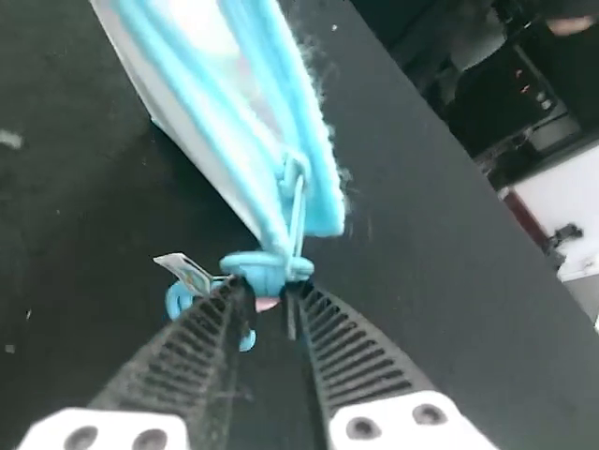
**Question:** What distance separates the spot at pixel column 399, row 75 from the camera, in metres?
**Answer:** 0.449 metres

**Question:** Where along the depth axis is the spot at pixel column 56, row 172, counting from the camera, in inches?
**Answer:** 9.5 inches

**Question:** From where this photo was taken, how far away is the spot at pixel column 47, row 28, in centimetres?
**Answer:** 27.1 centimetres

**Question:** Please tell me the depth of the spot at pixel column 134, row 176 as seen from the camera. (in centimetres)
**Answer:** 26.3 centimetres

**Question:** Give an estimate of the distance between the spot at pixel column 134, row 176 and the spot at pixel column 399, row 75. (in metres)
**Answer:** 0.306 metres

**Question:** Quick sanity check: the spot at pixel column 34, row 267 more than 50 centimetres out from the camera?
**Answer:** no

